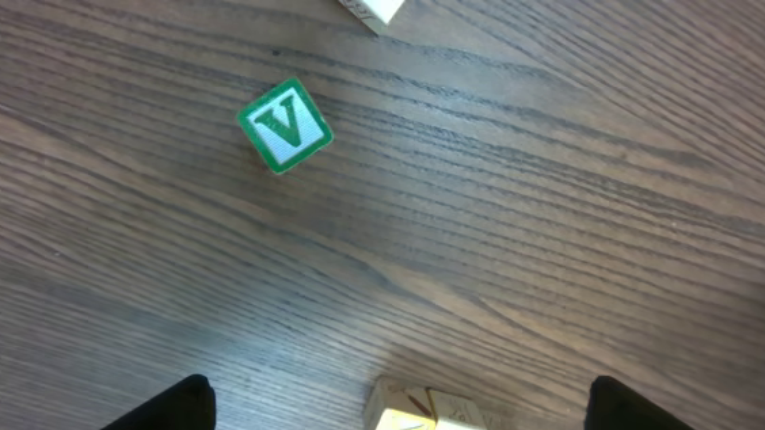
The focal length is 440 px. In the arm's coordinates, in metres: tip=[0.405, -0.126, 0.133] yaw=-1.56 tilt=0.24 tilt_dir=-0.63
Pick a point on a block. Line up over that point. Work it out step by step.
Block: at (285, 126)
Where the gripper would land: (353, 238)
Error right in the picture ≈ -0.029 m
Error up in the picture ≈ 0.055 m
Picture right, in the arm's axes = (cos(yaw), sin(yaw)) = (cos(-1.56), sin(-1.56)) = (0.011, -1.000)
Picture up, in the arm's axes = (-sin(yaw), cos(yaw)) = (1.000, 0.011)
Move = error right × picture right + error up × picture up = -0.029 × (0.011, -1.000) + 0.055 × (1.000, 0.011) = (0.055, 0.030) m
New position = tip + move = (0.405, -0.126) + (0.055, 0.030) = (0.460, -0.096) m
Length of the move = √(0.055² + 0.030²) = 0.063 m
Lined up before moving (within 0.02 m)? 0.063 ≥ 0.02, so no
